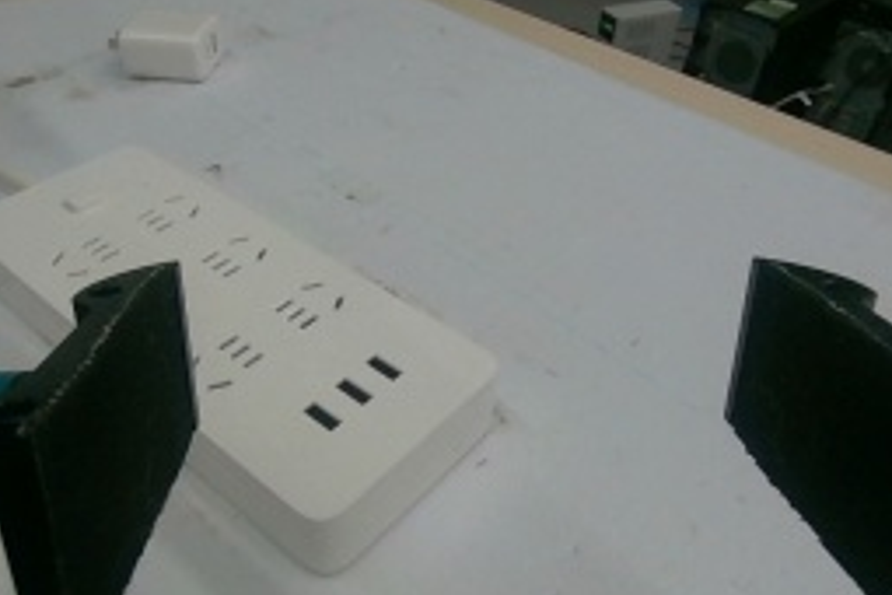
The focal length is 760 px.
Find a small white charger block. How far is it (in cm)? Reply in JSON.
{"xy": [169, 43], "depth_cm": 44.3}
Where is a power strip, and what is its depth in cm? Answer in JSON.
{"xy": [344, 386], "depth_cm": 23.8}
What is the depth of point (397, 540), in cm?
23.3
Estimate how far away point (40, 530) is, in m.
0.074
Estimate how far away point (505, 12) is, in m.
0.555
